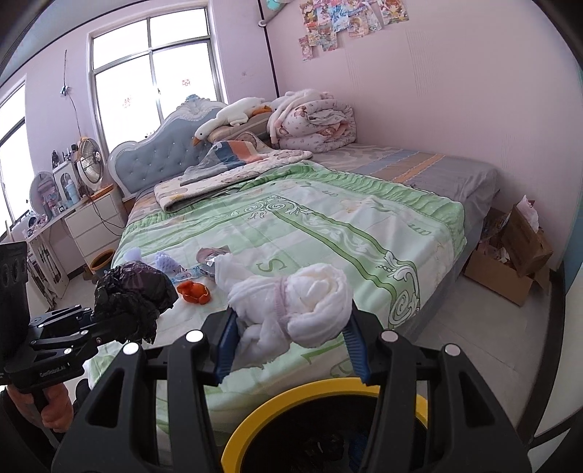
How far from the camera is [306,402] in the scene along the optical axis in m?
0.232

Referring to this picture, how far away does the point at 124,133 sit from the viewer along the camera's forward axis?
5.557 feet

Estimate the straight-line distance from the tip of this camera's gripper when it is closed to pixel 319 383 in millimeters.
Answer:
188

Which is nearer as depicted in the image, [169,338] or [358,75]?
[169,338]

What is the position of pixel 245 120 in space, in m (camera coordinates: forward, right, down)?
(1.769, -0.419, -1.023)

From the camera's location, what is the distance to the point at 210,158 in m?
1.618

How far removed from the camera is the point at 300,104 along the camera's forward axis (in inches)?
57.72

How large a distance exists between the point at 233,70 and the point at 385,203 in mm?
2438

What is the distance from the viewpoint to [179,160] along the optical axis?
1.919 metres

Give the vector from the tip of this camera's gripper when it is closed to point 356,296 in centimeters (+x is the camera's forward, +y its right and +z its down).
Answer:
(23.4, 10.7, 6.6)

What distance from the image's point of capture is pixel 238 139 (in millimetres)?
1650

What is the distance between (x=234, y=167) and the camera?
1384 millimetres

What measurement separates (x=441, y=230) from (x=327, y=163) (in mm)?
896

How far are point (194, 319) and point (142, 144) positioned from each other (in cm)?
213.0

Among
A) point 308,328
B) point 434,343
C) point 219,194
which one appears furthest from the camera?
point 219,194

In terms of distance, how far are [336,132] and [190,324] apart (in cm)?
163.4

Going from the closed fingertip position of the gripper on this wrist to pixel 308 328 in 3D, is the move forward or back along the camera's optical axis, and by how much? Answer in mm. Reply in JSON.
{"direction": "back", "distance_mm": 50}

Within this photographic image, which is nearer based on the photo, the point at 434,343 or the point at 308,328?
the point at 308,328

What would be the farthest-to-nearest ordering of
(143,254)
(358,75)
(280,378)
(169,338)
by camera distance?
(358,75)
(143,254)
(169,338)
(280,378)

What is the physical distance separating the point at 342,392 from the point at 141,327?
239mm

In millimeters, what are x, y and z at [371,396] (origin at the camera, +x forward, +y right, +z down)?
(220, 101, 206)

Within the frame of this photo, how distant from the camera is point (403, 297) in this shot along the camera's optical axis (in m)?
0.373

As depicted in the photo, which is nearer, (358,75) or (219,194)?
(219,194)

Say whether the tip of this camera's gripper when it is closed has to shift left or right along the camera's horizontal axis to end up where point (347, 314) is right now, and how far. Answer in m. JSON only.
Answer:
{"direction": "right", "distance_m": 0.021}

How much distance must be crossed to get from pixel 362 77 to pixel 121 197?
2.442m

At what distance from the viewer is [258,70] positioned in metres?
2.111

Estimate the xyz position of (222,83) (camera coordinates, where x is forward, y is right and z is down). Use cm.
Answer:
(200.8, -80.1, -172.8)
